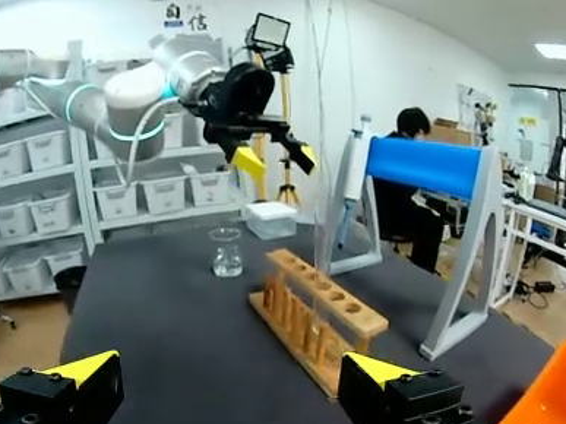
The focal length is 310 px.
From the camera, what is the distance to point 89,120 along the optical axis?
0.510 metres

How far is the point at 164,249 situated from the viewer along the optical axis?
0.733m

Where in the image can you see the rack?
(321, 318)

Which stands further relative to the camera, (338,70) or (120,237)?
(338,70)

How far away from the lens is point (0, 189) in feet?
5.417

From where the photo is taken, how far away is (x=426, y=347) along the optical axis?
0.355 metres

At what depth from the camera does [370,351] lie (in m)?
0.372

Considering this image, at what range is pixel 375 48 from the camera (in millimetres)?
3009

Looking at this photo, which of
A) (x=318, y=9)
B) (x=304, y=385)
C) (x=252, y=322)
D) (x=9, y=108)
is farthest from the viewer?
(x=318, y=9)

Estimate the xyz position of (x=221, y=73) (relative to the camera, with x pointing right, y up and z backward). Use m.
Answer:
(-0.086, 0.215, -0.435)

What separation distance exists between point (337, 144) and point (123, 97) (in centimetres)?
275.8

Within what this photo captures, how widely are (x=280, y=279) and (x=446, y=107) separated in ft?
13.981

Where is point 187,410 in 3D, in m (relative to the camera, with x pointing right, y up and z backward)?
(-0.096, -0.212, -0.270)

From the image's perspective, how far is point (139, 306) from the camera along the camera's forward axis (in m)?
0.473

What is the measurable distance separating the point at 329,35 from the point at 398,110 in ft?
3.810

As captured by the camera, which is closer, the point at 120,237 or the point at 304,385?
the point at 304,385

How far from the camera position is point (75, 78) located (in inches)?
59.08

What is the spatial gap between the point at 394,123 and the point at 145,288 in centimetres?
338.8
